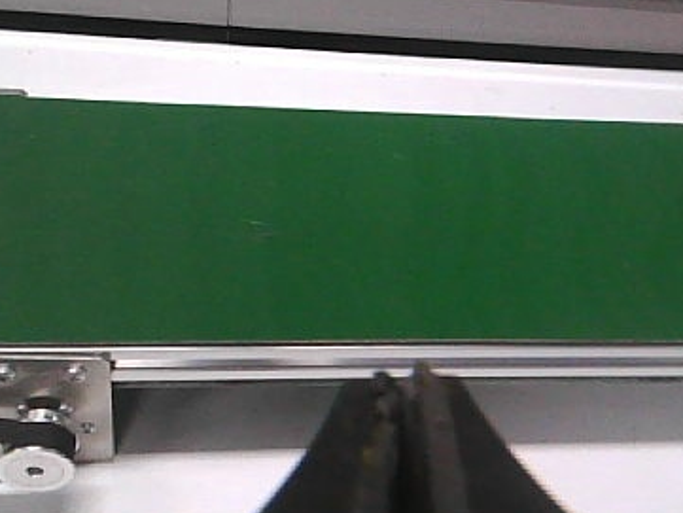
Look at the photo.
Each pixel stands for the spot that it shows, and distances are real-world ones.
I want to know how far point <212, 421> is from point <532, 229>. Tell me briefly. I'd say 16.5 cm.
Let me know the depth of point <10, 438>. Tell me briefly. The camera is 34.3 cm from point <10, 438>.
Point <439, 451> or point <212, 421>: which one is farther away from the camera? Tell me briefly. It's point <212, 421>.
